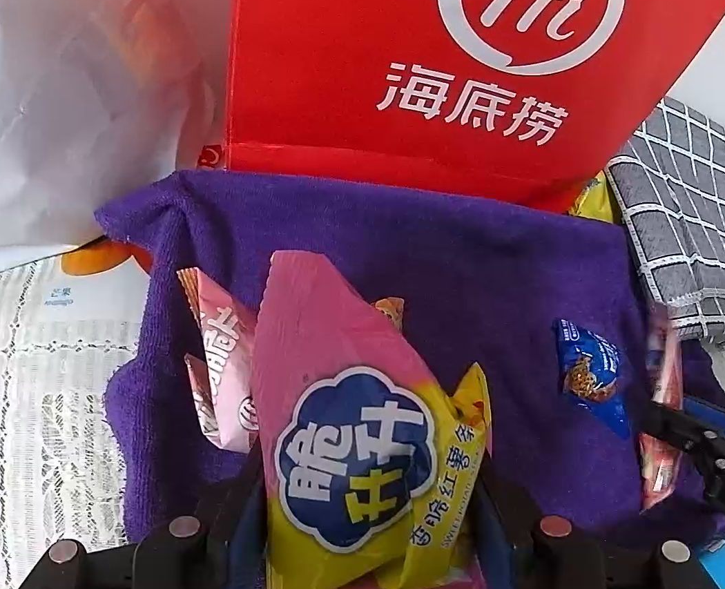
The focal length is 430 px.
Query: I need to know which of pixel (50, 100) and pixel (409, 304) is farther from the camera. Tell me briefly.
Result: Of pixel (50, 100) and pixel (409, 304), the one farther from the camera is pixel (409, 304).
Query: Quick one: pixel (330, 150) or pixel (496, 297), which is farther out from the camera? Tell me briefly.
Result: Of pixel (496, 297) and pixel (330, 150), the more remote from the camera is pixel (496, 297).
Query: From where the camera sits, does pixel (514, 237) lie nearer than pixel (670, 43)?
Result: No.
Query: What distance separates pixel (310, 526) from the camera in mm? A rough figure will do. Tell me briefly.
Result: From where the picture was taken, pixel (310, 526) is about 77 millimetres away.
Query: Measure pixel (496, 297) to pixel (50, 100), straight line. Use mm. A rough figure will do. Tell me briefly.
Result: Measured in 3D, the distance from pixel (496, 297) to pixel (50, 100) is 234 millimetres.
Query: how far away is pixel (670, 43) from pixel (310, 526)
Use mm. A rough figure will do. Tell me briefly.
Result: As the crow flies, pixel (310, 526) to pixel (670, 43) is 249 millimetres.
